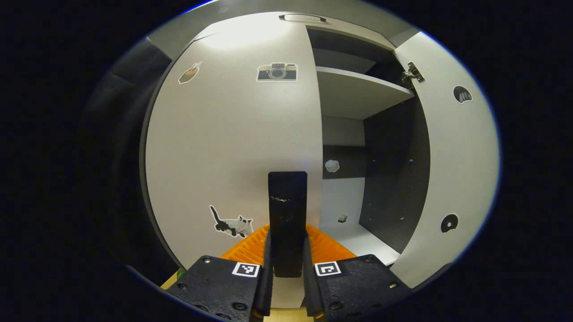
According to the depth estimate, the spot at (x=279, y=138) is 5.6 inches from the camera.
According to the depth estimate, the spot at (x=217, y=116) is 5.4 inches from the camera.
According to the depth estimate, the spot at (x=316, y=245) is 3.7 inches from the camera.
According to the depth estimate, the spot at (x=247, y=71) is 5.4 inches from the camera.
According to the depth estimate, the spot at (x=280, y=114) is 5.5 inches from the camera.
